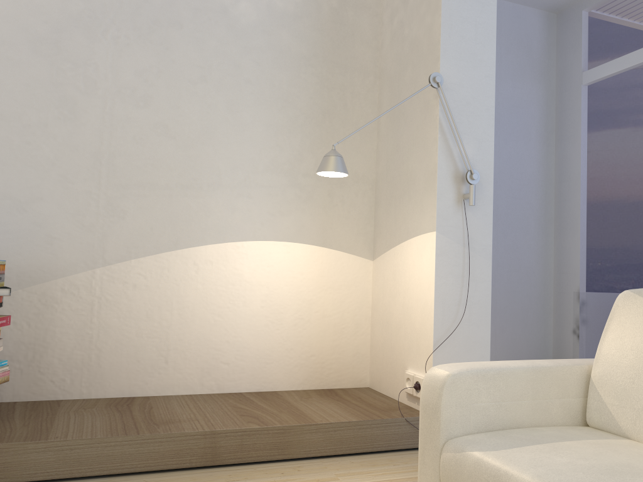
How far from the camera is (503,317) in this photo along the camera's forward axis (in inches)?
207

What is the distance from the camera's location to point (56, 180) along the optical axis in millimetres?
2860

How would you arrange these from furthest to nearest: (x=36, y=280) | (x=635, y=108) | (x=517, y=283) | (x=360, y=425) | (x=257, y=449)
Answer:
(x=635, y=108) → (x=517, y=283) → (x=36, y=280) → (x=360, y=425) → (x=257, y=449)

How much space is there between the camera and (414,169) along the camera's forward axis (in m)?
3.07

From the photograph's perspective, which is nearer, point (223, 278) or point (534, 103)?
point (223, 278)

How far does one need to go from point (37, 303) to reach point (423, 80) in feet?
7.63

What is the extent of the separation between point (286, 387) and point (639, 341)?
1.99 m

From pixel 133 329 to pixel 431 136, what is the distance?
1.88m

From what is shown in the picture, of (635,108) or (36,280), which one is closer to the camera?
(36,280)

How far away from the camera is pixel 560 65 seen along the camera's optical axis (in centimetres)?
558

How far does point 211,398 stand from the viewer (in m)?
2.98

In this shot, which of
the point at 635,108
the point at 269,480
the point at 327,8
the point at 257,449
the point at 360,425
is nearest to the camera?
the point at 269,480

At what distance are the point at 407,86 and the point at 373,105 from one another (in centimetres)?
38

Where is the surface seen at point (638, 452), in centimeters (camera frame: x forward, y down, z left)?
(155, 59, -88)

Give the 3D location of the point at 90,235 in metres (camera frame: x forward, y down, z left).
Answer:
(2.91, -0.03, 1.20)

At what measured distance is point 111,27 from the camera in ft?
9.80

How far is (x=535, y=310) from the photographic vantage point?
5.41 meters

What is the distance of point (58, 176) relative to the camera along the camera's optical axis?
286 centimetres

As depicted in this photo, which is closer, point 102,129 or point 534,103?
point 102,129

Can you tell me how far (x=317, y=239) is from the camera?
3.36 m

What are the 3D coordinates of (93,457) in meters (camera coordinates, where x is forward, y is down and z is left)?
(2.22, 0.86, 0.91)

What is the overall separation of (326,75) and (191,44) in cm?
82

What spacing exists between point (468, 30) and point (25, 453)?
2846mm
